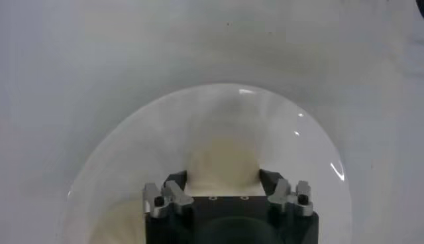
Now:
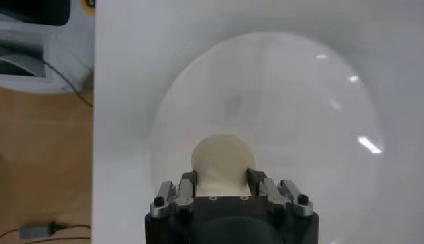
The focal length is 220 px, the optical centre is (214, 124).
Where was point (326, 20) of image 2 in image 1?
[296, 62]
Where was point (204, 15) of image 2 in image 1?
[147, 54]
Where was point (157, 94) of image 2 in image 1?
[81, 155]
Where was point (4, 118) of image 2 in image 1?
out of view
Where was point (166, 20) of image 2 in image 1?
[95, 60]
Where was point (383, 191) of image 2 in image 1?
out of view
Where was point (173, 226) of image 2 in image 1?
on the gripper
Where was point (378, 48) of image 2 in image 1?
[350, 93]
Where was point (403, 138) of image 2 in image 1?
[375, 190]
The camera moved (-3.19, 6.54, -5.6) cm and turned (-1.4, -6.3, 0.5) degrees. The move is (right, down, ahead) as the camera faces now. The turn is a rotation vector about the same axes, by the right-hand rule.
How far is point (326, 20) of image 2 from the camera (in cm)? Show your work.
In image 1: (296, 62)
Lens distortion: small
With the camera's turn undone = (296, 62) rotated by (1.4, 6.3, -0.5) degrees = (325, 52)
Shift in y = 52 − 20 = 32 px
Pixels from centre = 52 − 124 = -72 px
Depth = (focal length × move down − pixels from centre × move ahead) / shift = (220 × 6.54 − (-72) × (-5.6)) / 32 = (1438.8 − 403.2) / 32 = 1035.6 / 32 = 32.4 cm
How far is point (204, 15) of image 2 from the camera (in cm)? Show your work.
In image 1: (147, 54)
Lens distortion: small
With the camera's turn undone = (147, 54) rotated by (1.4, 6.3, -0.5) degrees = (172, 50)
Shift in y = 50 − 15 = 35 px
Pixels from centre = 50 − 124 = -74 px
Depth = (focal length × move down − pixels from centre × move ahead) / shift = (220 × 6.54 − (-74) × (-5.6)) / 35 = (1438.8 − 414.4) / 35 = 1024.4 / 35 = 29.3 cm
